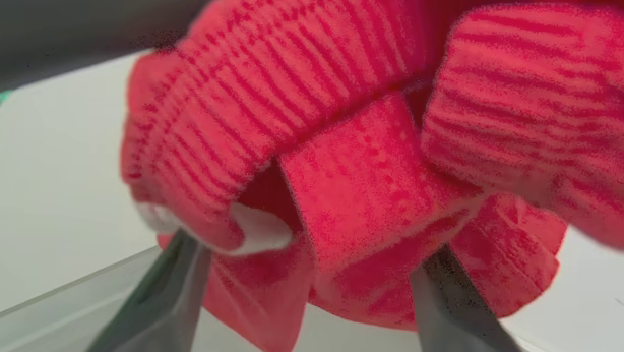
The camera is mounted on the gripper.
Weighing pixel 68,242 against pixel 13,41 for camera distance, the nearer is pixel 13,41.
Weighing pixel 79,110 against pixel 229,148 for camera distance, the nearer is pixel 229,148.
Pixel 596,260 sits 23.4 inches from the camera.
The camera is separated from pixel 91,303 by 31.2 inches.
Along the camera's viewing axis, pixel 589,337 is 24.9 inches out.
